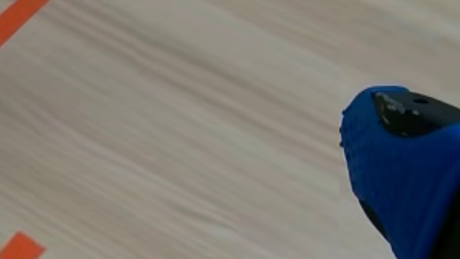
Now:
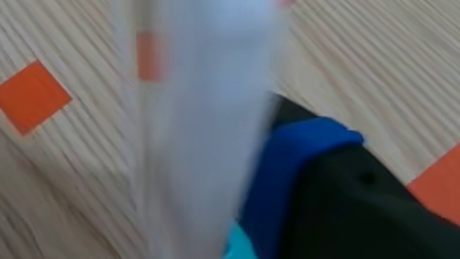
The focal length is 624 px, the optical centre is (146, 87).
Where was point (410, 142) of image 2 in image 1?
out of view
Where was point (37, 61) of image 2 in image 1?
out of view
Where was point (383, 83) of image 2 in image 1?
out of view
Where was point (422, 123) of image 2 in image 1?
out of view
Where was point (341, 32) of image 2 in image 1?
out of view
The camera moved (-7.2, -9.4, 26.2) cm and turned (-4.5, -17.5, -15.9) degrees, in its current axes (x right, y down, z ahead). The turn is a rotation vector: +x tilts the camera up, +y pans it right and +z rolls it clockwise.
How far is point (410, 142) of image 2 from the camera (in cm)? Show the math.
Match in image 1: out of view, so can't triangulate
Depth by eye ≈ 18.8 cm
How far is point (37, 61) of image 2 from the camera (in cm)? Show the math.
Match in image 1: out of view, so can't triangulate
Depth by eye ≈ 20.5 cm
